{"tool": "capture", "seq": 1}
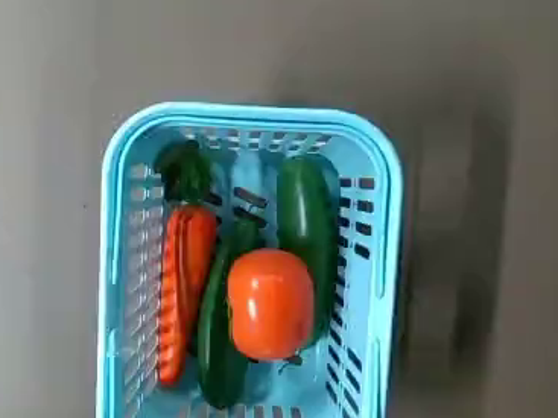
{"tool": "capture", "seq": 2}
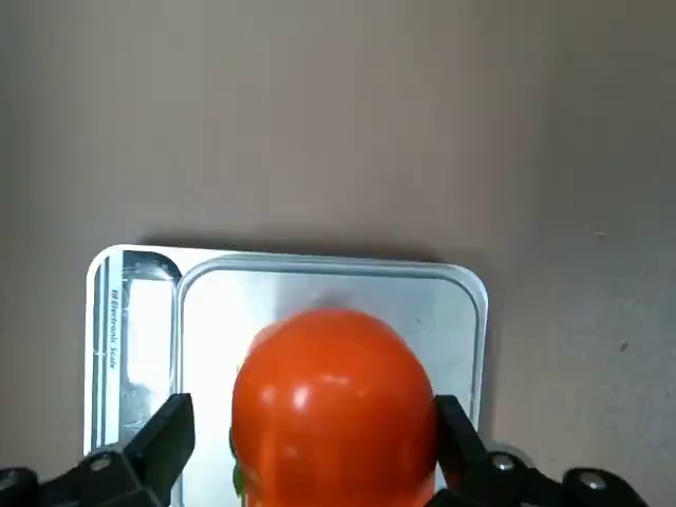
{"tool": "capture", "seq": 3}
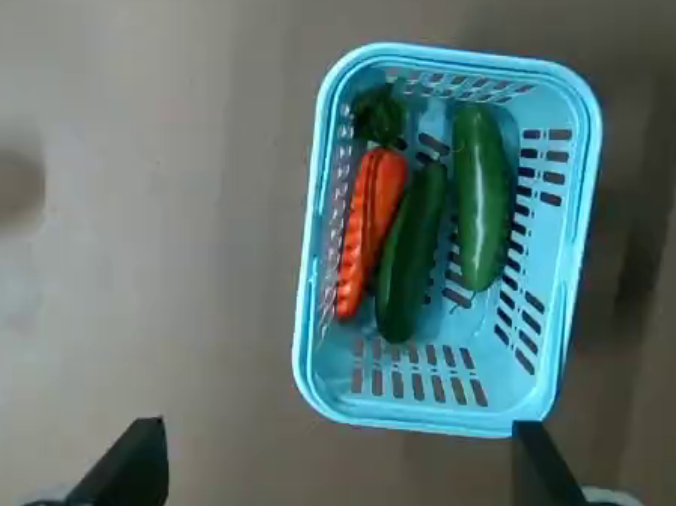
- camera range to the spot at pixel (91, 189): 0.569 meters.
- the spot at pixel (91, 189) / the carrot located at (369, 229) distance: 0.271 meters.
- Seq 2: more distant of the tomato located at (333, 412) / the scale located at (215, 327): The scale.
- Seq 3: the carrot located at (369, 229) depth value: 0.527 meters.
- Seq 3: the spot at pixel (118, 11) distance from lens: 0.533 meters.
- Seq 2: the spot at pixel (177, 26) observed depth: 0.216 meters.
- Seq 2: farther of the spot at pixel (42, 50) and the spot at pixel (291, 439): The spot at pixel (42, 50).
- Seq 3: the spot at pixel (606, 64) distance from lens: 0.520 meters.
